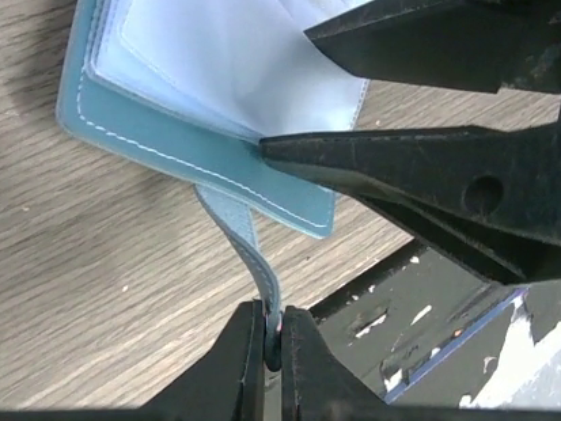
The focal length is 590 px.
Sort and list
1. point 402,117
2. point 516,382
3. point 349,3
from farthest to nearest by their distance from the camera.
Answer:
point 516,382, point 402,117, point 349,3

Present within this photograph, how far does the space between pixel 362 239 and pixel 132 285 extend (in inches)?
3.91

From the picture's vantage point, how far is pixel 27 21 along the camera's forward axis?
15.0cm

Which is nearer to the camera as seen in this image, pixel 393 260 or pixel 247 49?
pixel 247 49

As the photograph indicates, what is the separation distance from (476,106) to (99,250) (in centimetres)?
17.9

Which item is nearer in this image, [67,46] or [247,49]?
[67,46]

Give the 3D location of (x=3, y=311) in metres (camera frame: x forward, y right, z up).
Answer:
(0.161, -0.077, -0.028)

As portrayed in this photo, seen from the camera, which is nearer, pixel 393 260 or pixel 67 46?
pixel 67 46

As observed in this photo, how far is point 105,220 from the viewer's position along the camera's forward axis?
0.568 feet

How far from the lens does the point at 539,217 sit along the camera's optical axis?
0.099 meters

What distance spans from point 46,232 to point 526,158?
0.125m

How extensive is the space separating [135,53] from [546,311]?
0.963 feet

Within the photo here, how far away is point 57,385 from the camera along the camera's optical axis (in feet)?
0.573

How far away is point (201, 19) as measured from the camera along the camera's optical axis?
0.161 metres

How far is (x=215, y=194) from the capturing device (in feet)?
0.547

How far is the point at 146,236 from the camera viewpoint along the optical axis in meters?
0.182

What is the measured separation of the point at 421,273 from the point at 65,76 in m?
0.184

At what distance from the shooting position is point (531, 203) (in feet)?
0.334

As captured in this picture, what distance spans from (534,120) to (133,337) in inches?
8.87

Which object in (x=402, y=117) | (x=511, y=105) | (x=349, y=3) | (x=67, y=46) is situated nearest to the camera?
(x=67, y=46)

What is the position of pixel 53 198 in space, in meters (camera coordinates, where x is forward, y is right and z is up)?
(0.163, -0.063, 0.003)

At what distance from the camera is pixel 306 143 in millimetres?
157

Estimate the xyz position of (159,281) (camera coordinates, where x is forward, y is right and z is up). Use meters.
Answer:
(0.189, -0.039, -0.023)
